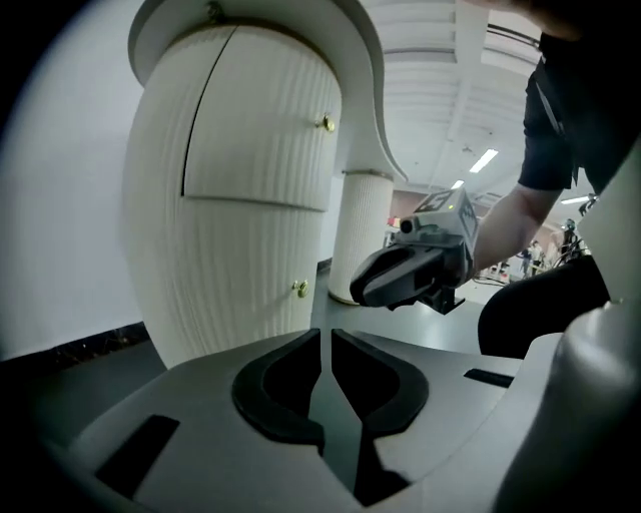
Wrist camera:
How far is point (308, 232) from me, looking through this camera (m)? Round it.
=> about 0.22 m
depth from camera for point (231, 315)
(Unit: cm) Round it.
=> about 16 cm
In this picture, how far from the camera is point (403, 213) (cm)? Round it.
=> about 539 cm
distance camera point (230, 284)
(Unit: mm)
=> about 153 mm
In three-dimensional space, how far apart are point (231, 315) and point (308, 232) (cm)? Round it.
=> about 15 cm
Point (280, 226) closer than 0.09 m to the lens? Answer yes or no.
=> no
